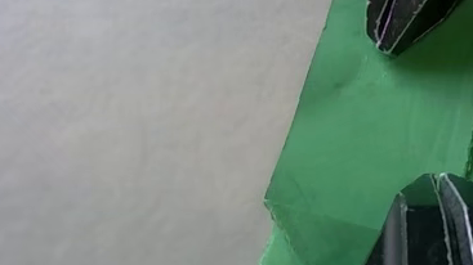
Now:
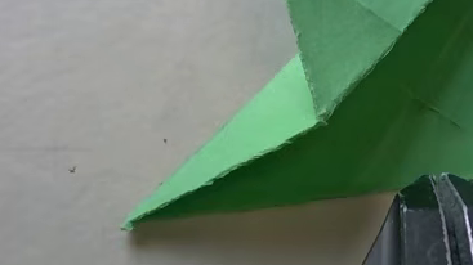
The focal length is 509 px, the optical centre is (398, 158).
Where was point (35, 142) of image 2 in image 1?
out of view
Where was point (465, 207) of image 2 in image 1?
on the gripper
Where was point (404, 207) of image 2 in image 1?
on the gripper
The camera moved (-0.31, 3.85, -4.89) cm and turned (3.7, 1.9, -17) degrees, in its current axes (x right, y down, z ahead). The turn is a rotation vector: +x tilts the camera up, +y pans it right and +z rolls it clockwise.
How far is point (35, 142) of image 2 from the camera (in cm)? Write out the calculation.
In image 1: out of view, so can't triangulate
Depth by eye ≈ 12.0 cm
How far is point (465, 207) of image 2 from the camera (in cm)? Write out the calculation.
In image 1: it moves with the camera, so can't triangulate
Depth by eye ≈ 7.3 cm
